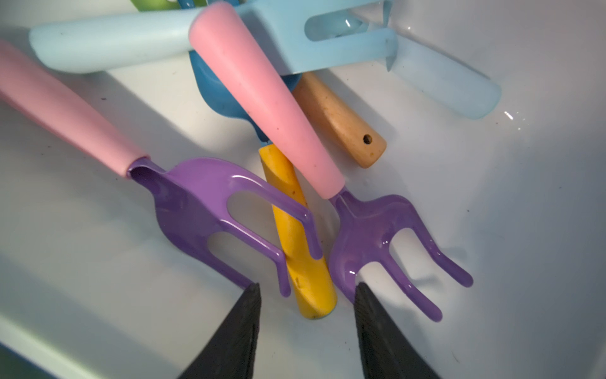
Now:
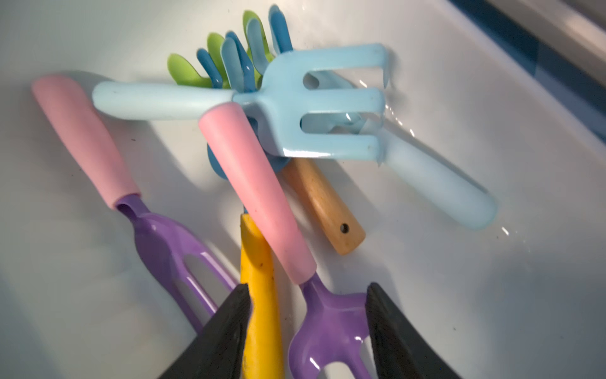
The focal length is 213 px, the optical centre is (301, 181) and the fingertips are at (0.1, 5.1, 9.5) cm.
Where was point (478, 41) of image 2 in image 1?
out of view
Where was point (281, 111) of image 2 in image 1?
[280, 20]
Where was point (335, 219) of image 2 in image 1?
[357, 132]
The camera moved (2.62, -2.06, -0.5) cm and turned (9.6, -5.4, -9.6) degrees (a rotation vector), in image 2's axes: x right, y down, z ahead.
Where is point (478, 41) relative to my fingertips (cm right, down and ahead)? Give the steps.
Match in image 1: out of view, so can't triangulate
Depth ≈ 11.1 cm
Right of the camera ≈ 9.3 cm
Down from the camera ≈ -6.8 cm
Offset = (right, down, depth) - fingertips = (9.3, -6.8, 11.1) - (0.1, 5.1, 9.5) = (9.2, -11.9, 1.6) cm
Between the fingers? no
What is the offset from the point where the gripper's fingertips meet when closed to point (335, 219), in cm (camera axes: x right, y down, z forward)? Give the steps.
Match in image 1: (357, 132)
Lens distortion: small
Without the rotation = (357, 132) rotated by (-9.6, 5.4, 9.6) degrees = (382, 179)
Disparity in x = 382 - 335 = 47 px
Pixels from centre = 382 - 301 = 81 px
Depth = (focal length · move right - pixels from centre · move ahead) / disparity = (213 · 2.62 - 81 · (-0.5)) / 47 = (558.06 - (-40.5)) / 47 = 598.56 / 47 = 12.7 cm
Right of the camera ≈ 2.0 cm
Down from the camera ≈ 2.1 cm
Offset = (right, down, depth) - fingertips = (2.0, 2.1, 12.7) - (0.1, 5.1, 9.5) = (1.9, -3.0, 3.2) cm
Between the fingers? no
